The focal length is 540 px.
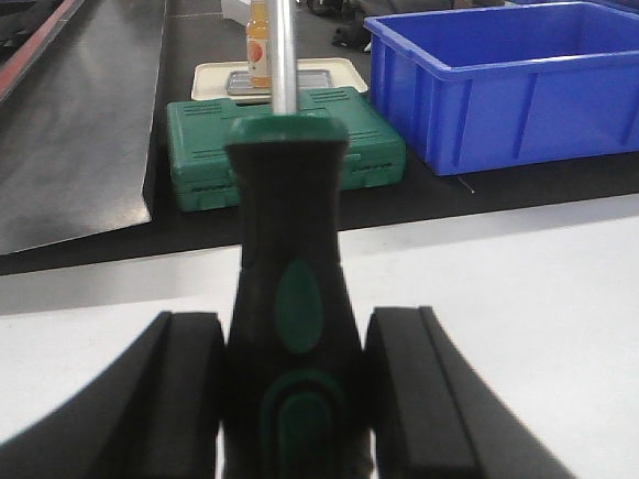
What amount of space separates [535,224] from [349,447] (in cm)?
76.6

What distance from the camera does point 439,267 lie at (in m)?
0.722

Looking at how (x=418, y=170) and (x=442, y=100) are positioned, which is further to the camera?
(x=418, y=170)

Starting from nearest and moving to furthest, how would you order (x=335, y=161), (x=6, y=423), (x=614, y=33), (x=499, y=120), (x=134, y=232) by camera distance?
(x=335, y=161) → (x=6, y=423) → (x=134, y=232) → (x=499, y=120) → (x=614, y=33)

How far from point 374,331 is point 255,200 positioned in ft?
0.114

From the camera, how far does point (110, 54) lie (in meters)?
1.336

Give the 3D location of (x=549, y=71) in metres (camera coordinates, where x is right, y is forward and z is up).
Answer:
(0.321, 0.768, 0.236)

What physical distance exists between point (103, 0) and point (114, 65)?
929 millimetres

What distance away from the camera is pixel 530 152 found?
2.797 ft

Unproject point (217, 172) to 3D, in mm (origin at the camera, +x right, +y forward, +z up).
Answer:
(-139, 732, 91)

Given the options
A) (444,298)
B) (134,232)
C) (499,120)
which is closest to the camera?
(444,298)

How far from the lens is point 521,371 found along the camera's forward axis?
57.8cm

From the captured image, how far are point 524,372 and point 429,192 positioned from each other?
327 millimetres

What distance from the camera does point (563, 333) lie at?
2.045 feet

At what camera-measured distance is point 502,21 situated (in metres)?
1.057

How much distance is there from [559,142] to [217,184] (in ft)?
1.731

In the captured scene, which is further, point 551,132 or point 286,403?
point 551,132

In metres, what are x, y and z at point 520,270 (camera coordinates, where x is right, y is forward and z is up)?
(0.257, 0.716, -0.039)

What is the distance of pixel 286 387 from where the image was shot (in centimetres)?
10.4

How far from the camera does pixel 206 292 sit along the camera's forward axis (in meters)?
0.678

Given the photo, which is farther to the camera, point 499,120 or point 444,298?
point 499,120

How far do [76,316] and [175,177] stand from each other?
21.4 cm

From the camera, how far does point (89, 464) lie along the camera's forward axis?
0.069 metres
